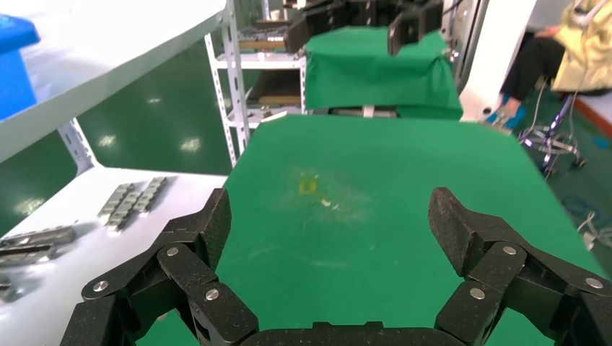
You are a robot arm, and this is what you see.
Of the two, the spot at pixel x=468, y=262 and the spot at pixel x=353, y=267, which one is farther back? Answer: The spot at pixel x=353, y=267.
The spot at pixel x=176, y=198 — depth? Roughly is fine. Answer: 70 centimetres.
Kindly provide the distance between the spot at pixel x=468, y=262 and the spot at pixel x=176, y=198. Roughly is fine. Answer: 68 centimetres.
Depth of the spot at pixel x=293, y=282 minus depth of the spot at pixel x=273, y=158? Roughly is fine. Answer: -22 centimetres.
